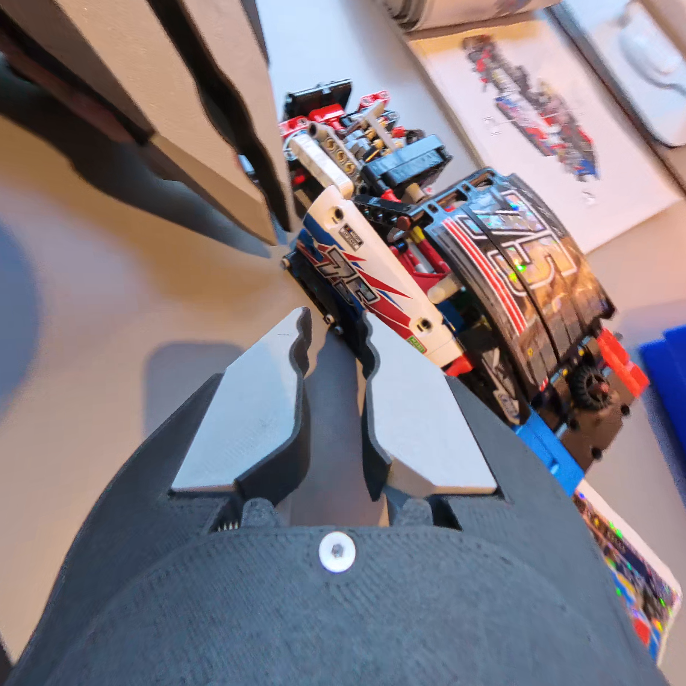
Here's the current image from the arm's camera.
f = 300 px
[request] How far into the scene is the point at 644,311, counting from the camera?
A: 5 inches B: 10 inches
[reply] B
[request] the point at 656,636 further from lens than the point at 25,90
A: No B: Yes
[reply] B
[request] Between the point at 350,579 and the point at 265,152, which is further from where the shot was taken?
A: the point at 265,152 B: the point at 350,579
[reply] A
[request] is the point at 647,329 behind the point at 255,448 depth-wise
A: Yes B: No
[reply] A
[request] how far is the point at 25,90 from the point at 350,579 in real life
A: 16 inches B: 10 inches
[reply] B
